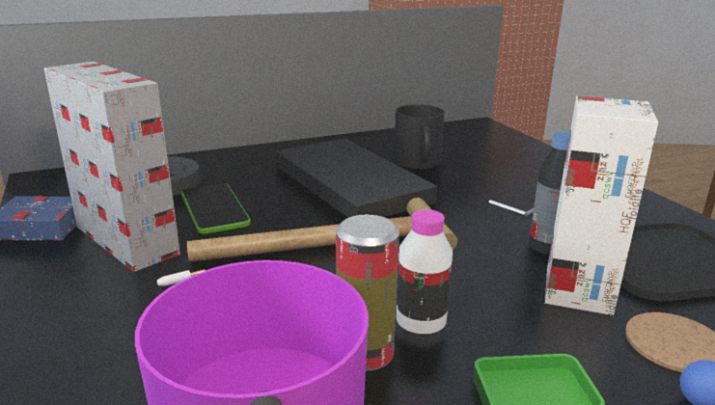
The coaster near (674, 340) is it farther from camera than the spot at pixel (383, 276)?
Yes.
Measure the straight-line distance from the coaster near (674, 340) to the bottle near (424, 275).
25.1 centimetres.
What distance is the bottle near (424, 275) from the camera at?
55.2 centimetres.
